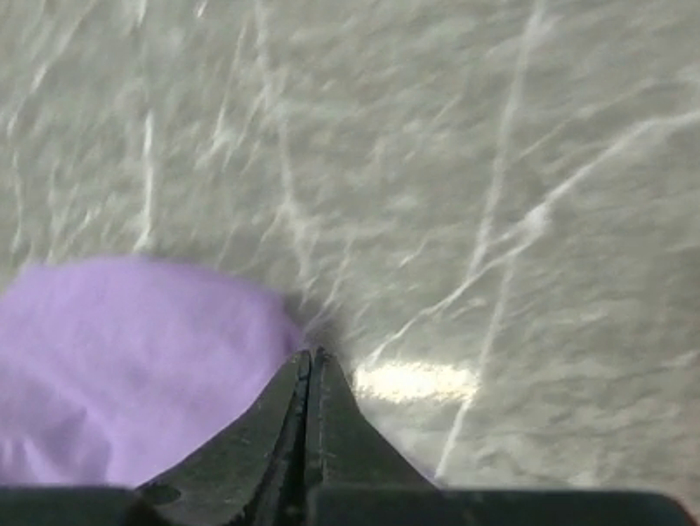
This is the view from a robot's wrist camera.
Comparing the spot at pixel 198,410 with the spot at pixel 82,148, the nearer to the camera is the spot at pixel 198,410.
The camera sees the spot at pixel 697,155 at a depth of 355 mm.
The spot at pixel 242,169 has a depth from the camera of 457 mm.
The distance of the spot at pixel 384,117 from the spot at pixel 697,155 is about 177 mm.
